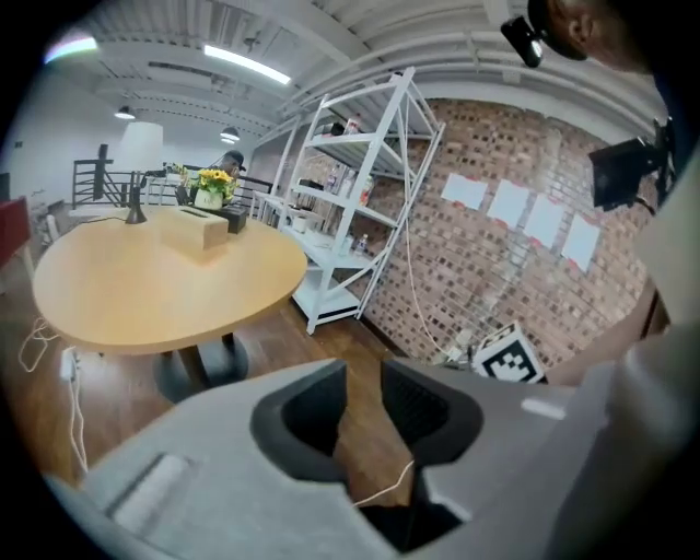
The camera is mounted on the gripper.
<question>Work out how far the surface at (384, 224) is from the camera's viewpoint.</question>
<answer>That's 142.4 centimeters.</answer>
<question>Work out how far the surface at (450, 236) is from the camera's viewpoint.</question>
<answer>That's 107.0 centimeters.</answer>
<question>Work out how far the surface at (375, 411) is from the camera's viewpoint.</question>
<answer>That's 83.0 centimeters.</answer>
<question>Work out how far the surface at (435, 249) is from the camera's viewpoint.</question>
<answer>That's 114.4 centimeters.</answer>
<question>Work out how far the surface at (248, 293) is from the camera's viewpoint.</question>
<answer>That's 32.7 centimeters.</answer>
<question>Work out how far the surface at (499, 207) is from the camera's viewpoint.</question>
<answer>That's 83.2 centimeters.</answer>
